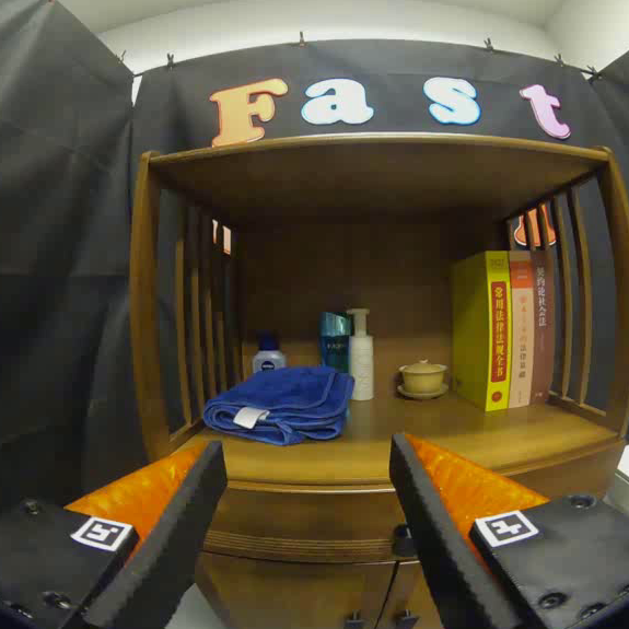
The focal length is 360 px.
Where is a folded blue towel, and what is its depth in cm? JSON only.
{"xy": [281, 404], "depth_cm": 43.9}
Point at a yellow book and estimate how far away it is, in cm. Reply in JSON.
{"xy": [484, 328], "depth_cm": 50.8}
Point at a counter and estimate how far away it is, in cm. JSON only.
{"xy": [464, 434], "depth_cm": 40.8}
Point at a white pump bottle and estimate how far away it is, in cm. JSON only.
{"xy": [361, 356], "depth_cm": 61.8}
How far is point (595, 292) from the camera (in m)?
0.828
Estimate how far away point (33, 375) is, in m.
0.578
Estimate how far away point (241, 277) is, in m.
0.697
